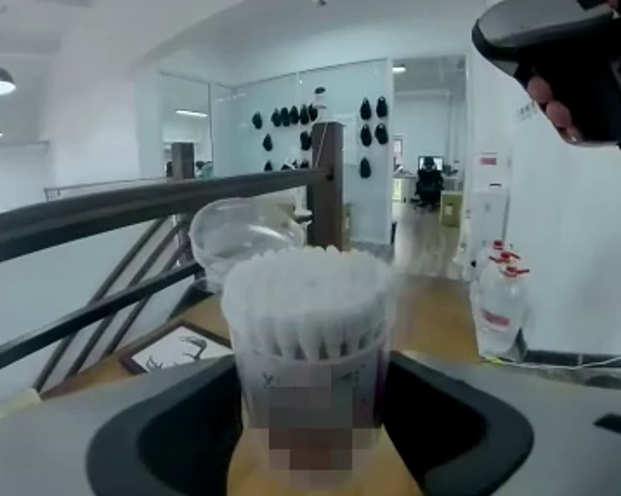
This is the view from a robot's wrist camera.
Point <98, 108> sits 2.60 metres from the camera.
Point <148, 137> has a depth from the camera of 2.64 metres.
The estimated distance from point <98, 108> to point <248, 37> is 2.38 metres.
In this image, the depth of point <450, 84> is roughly 4.78 metres.
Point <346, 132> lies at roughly 3.13 metres from the camera.
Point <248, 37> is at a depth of 3.17 metres.
